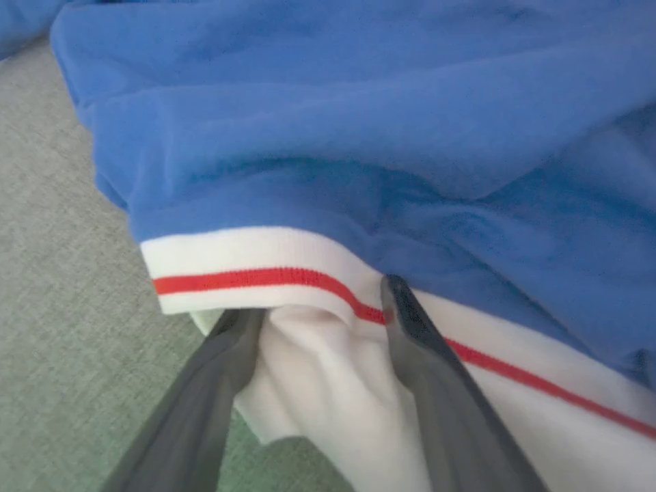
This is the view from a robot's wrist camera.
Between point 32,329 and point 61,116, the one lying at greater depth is point 61,116.
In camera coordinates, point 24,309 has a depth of 0.099 m.
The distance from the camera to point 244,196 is 0.087 m.
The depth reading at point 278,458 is 0.081 m.
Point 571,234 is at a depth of 0.091 m.
